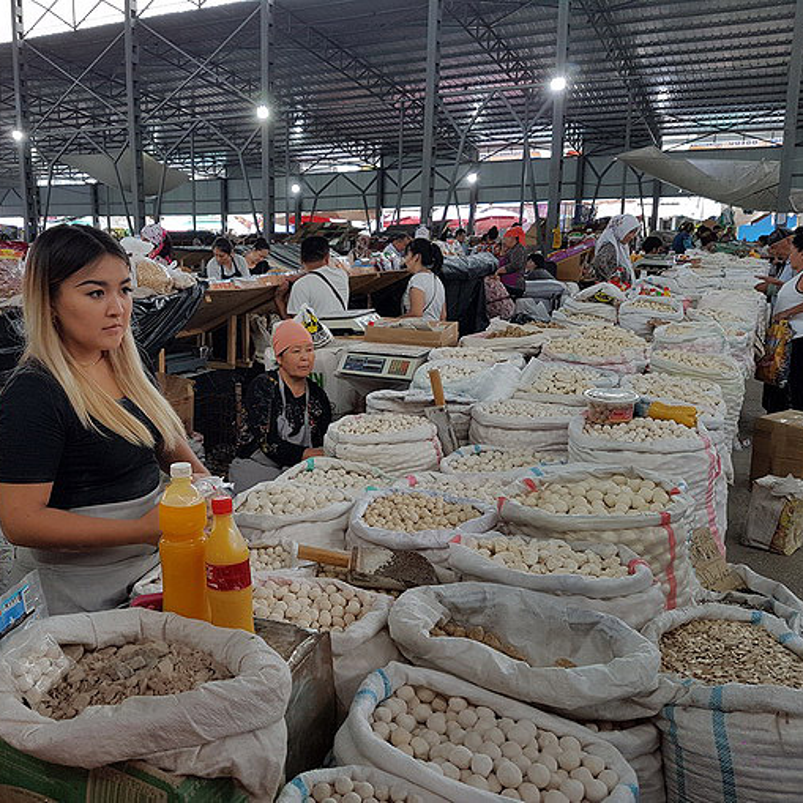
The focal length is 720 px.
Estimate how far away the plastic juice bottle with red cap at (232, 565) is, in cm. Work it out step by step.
Opposite edges: (226, 496), (230, 628)
Actual size: about 21.2 cm
Size in the image = sqrt((230 - 226)^2 + (628 - 496)^2) = 132 px
Distance from the camera = focal length * actual size / size in the image = 720 * 21.2 / 132 = 115.6 cm
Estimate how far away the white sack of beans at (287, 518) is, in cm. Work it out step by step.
Opposite edges: (234, 500), (354, 505)
Actual size: about 35.7 cm
Size in the image = sqrt((354 - 234)^2 + (505 - 500)^2) = 120 px
Distance from the camera = focal length * actual size / size in the image = 720 * 35.7 / 120 = 214.2 cm
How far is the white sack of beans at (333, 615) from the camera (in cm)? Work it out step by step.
Opposite edges: (266, 572), (366, 677)
Actual size: about 32.6 cm
Size in the image = sqrt((366 - 266)^2 + (677 - 572)^2) = 145 px
Distance from the camera = focal length * actual size / size in the image = 720 * 32.6 / 145 = 161.9 cm
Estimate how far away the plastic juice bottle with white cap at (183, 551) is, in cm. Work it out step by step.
Opposite edges: (182, 462), (184, 617)
Actual size: about 25.8 cm
Size in the image = sqrt((184 - 182)^2 + (617 - 462)^2) = 155 px
Distance from the camera = focal length * actual size / size in the image = 720 * 25.8 / 155 = 119.8 cm
